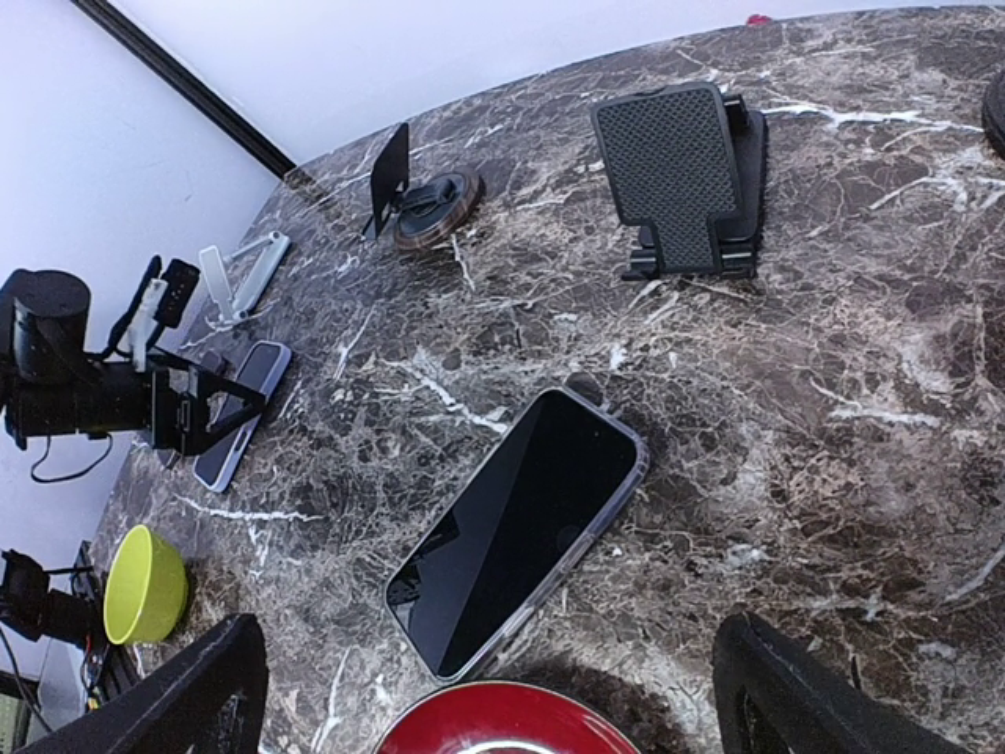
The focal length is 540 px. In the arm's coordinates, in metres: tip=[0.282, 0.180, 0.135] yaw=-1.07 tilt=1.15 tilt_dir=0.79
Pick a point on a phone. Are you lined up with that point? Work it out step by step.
Phone: at (567, 467)
Spot straight below the gripper: (669, 670)
Error right in the picture ≈ -0.033 m
Error up in the picture ≈ 0.096 m
Picture right, in the arm's axes = (cos(yaw), sin(yaw)) = (cos(-1.07), sin(-1.07)) = (0.480, -0.877)
Picture up, in the arm's axes = (-sin(yaw), cos(yaw)) = (0.877, 0.480)
Move = error right · picture right + error up · picture up = -0.033 · (0.480, -0.877) + 0.096 · (0.877, 0.480) = (0.068, 0.075) m
Goal = tip + move = (0.282, 0.180) + (0.068, 0.075) = (0.350, 0.255) m
Distance to move = √(0.068² + 0.075²) = 0.101 m
Lined up (within 0.02 m)? 0.101 ≥ 0.02, so no
